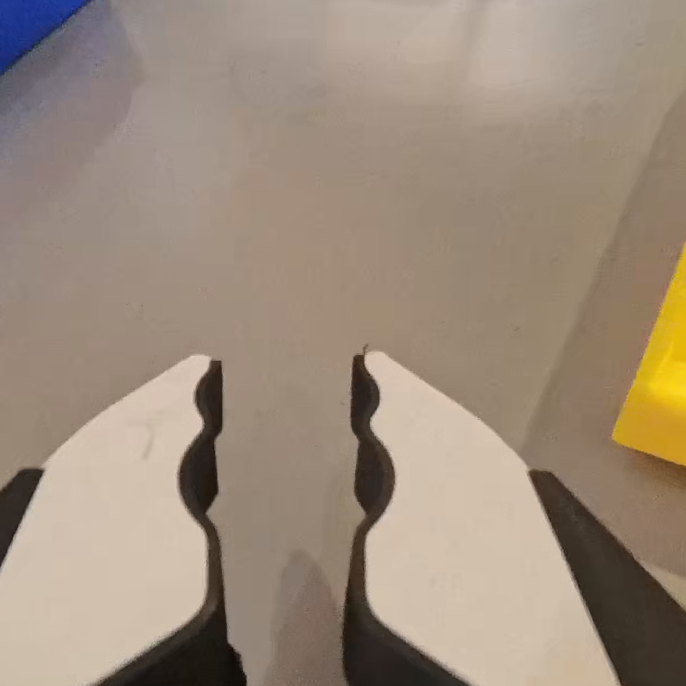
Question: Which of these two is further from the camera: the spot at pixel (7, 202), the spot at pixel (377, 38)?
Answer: spot at pixel (377, 38)

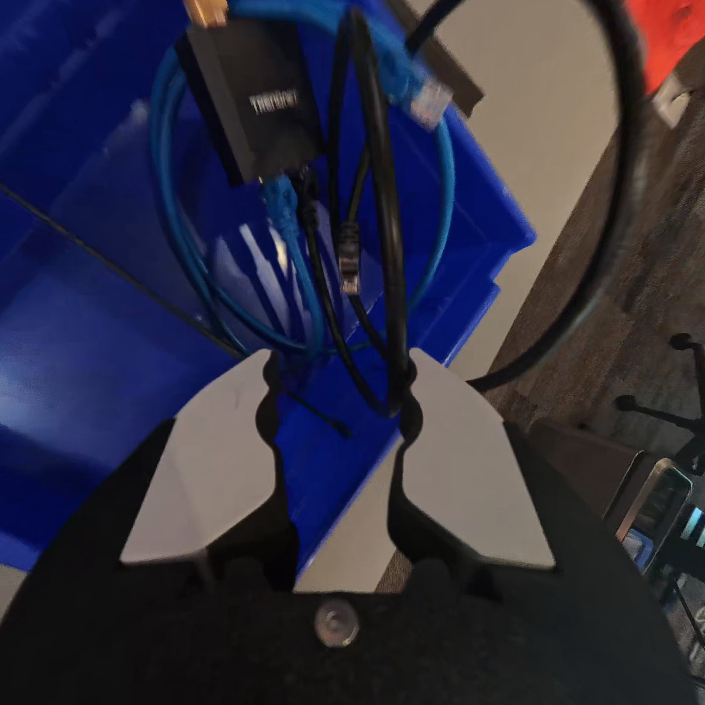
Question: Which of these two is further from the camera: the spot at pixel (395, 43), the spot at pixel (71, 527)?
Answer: spot at pixel (395, 43)

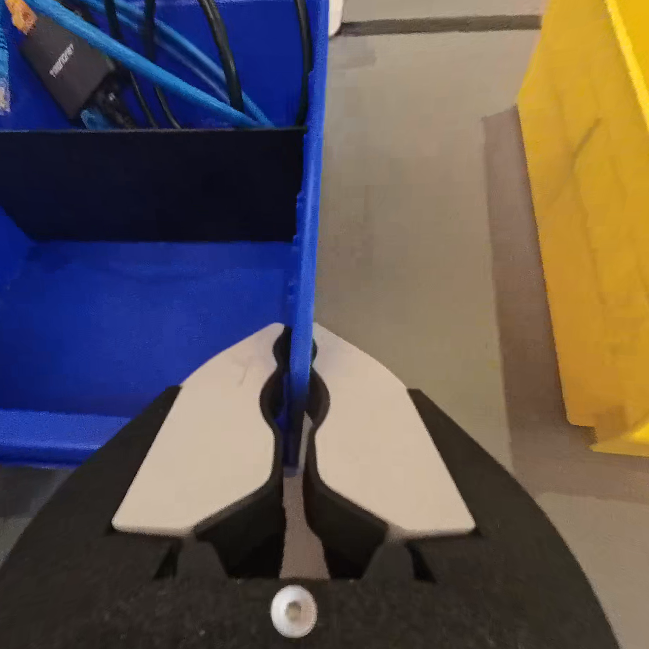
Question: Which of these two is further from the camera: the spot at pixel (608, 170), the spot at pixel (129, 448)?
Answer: spot at pixel (608, 170)

